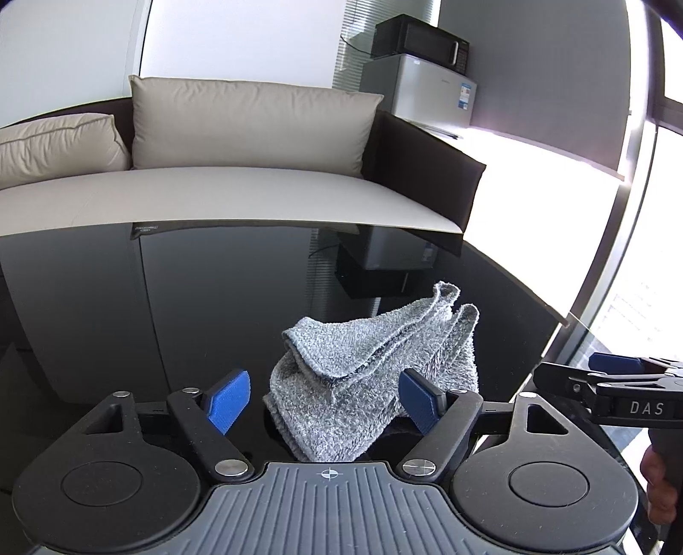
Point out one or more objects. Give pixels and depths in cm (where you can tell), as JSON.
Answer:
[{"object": "black glass table", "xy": [171, 308]}, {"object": "grey towel", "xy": [376, 384], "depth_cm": 19.4}]

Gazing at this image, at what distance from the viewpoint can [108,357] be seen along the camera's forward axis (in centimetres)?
21.1

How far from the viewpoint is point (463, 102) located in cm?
130.3

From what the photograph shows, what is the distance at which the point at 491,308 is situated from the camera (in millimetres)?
364

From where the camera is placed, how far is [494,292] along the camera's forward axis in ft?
1.32

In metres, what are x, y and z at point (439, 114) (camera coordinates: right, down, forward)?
(0.555, -0.925, 1.323)

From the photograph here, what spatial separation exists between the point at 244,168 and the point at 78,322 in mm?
910

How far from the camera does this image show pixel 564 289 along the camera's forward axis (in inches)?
40.24

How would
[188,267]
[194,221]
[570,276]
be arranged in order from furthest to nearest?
[570,276] > [194,221] > [188,267]

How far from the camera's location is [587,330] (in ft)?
1.19

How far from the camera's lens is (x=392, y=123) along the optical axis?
45.65 inches

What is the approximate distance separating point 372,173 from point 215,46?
970mm

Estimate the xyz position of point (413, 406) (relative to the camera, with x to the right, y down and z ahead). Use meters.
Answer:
(0.035, 0.043, 0.122)

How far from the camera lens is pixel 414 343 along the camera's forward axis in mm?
209

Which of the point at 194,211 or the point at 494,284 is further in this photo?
the point at 194,211

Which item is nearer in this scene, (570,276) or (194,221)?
(194,221)

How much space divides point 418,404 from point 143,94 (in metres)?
1.30

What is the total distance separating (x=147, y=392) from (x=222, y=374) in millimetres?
59
